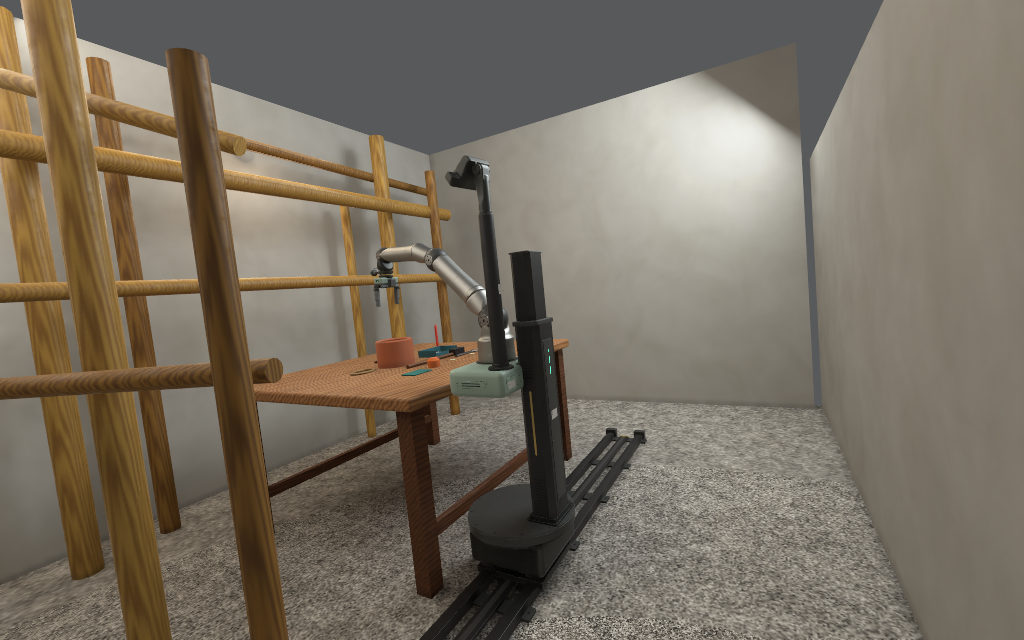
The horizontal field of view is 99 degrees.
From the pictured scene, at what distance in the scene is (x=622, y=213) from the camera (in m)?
3.75

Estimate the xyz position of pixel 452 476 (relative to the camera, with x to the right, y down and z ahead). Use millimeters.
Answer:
(-360, 946, 2652)

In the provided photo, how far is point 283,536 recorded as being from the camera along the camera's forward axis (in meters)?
2.14

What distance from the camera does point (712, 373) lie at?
354.1 centimetres

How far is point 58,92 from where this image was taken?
3.872ft

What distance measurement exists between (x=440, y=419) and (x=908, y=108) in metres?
3.55

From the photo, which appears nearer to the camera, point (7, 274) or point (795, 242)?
point (7, 274)

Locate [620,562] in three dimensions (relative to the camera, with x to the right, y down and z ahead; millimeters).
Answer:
(418, 935, 1692)

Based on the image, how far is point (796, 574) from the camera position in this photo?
1.53 meters

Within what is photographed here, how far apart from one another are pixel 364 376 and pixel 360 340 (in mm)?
1570

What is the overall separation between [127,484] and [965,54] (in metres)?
2.20

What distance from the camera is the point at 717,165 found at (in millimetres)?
3365

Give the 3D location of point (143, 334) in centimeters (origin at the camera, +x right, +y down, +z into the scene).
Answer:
(-187.2, 7.4, 223.0)

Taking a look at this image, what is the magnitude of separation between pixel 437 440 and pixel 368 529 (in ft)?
3.81

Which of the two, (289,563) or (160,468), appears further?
(160,468)

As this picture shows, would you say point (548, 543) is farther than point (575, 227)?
No

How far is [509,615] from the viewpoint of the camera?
1419 millimetres

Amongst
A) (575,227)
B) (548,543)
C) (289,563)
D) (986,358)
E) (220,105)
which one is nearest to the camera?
(986,358)

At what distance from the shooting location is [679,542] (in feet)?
5.84

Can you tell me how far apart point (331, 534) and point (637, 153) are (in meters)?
3.44

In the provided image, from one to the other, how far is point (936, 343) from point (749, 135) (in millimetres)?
2752

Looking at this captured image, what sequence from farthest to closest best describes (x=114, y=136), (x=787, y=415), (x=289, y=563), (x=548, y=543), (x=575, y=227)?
(x=575, y=227) > (x=787, y=415) > (x=114, y=136) > (x=289, y=563) > (x=548, y=543)

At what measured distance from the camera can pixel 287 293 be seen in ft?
10.53
